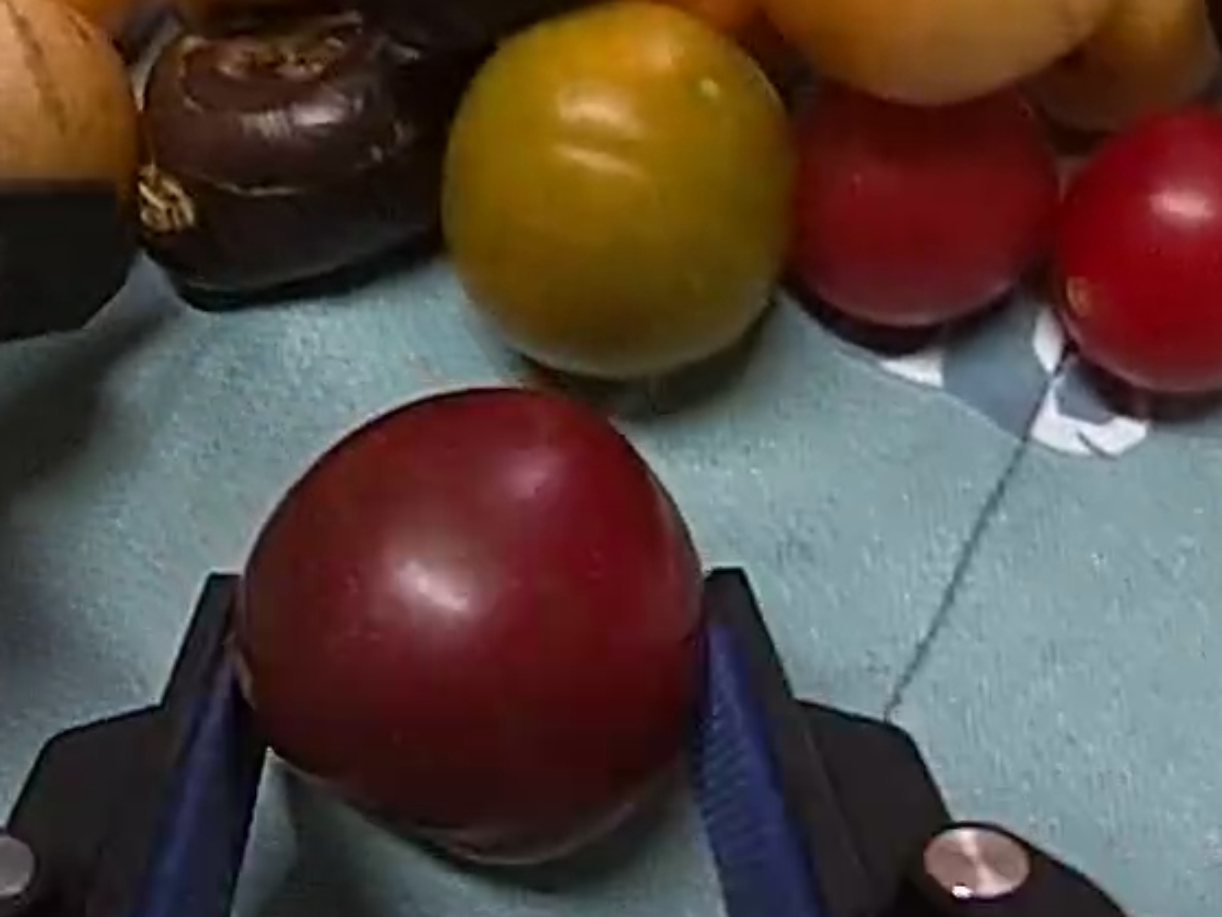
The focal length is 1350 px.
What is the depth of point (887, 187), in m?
0.136
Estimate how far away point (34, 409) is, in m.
0.161
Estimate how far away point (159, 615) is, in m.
0.142
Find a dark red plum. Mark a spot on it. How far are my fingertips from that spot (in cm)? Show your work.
Where the fingertips would meet: pixel (496, 642), depth ≈ 12.9 cm
Dark red plum: pixel (474, 608), depth ≈ 9.8 cm
Ahead = object depth - fingertip depth = 9.8 - 12.9 = -3.1 cm
Right of the fingertips ≈ -0.2 cm
Down from the fingertips ≈ -1.1 cm
Straight-line distance = sqrt(ahead^2 + right^2 + down^2) = sqrt((-3.1)^2 + (-0.2)^2 + (-1.1)^2) = 3.3 cm
